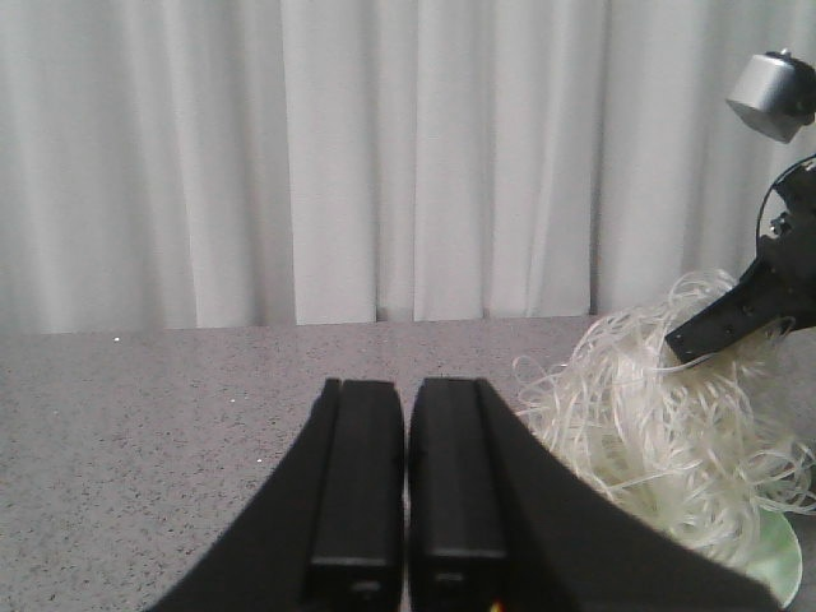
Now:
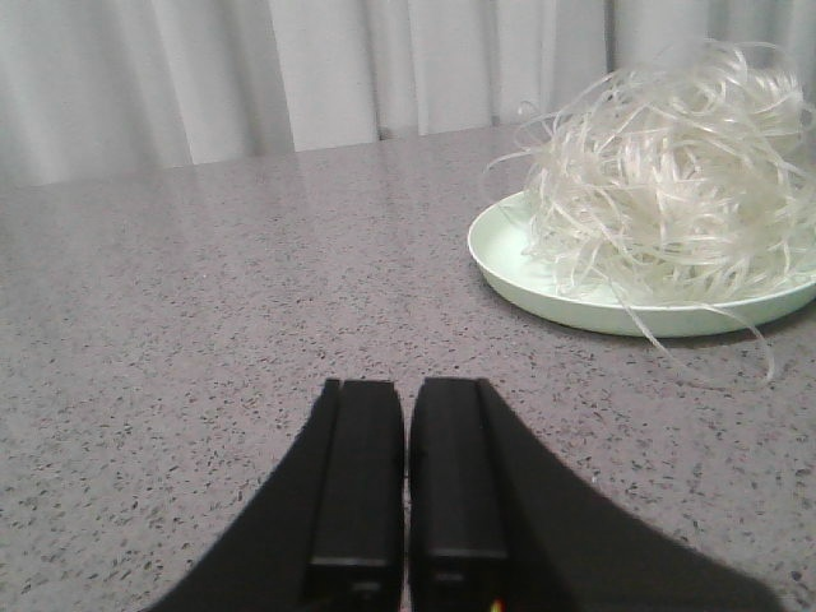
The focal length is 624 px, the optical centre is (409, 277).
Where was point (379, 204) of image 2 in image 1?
hidden
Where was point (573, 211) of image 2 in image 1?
hidden
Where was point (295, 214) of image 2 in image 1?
[294, 417]
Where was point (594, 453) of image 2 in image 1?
out of view
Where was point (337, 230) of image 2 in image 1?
hidden
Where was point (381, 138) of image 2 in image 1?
[379, 317]
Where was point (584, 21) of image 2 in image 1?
[571, 235]
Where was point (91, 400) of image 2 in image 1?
out of view
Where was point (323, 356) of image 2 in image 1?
out of view
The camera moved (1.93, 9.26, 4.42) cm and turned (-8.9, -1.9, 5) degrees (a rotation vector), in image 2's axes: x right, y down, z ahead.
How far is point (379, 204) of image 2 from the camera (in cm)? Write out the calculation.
Same point in image 1: hidden, so can't triangulate
Estimated depth ≈ 49.8 cm
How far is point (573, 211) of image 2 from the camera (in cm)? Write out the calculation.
Same point in image 1: hidden, so can't triangulate
Estimated depth ≈ 32.1 cm
